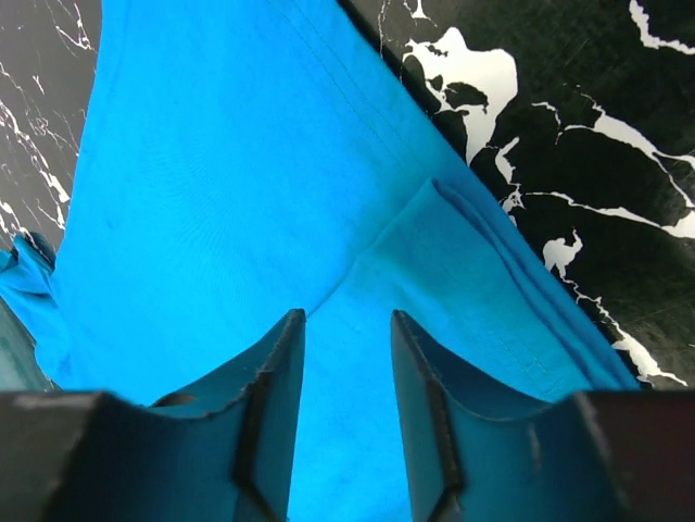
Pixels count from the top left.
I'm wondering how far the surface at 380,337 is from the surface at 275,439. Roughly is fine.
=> 10 cm
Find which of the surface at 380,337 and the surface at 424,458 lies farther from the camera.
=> the surface at 380,337
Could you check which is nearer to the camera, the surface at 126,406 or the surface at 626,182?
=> the surface at 126,406
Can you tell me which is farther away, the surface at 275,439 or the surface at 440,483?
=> the surface at 275,439
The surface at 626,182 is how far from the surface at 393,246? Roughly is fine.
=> 8 cm
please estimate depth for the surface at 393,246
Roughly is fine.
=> 17 cm
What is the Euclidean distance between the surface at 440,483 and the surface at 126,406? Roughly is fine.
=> 5 cm
